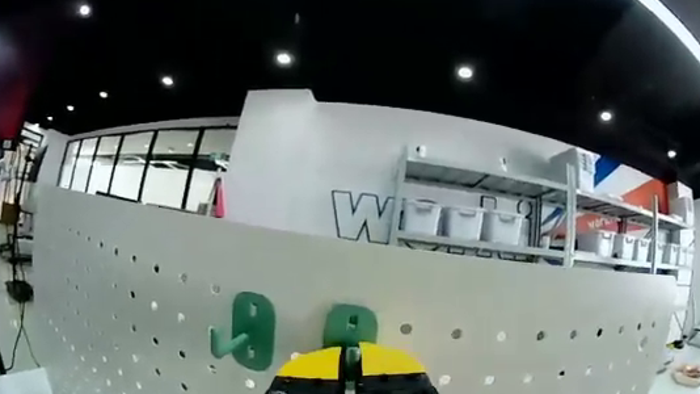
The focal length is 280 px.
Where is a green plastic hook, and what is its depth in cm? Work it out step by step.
Pixel: (350, 326)
Opposite edges: (324, 325), (378, 325)
Apparent span = 378 - 324 = 54 px
Real span: about 2.6 cm
Depth = focal length * real span / apparent span = 280 * 2.6 / 54 = 13.5 cm
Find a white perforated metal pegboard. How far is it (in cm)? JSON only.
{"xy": [125, 313], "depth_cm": 14.4}
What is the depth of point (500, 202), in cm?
246.9
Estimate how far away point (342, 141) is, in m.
2.622
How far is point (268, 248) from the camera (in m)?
0.136
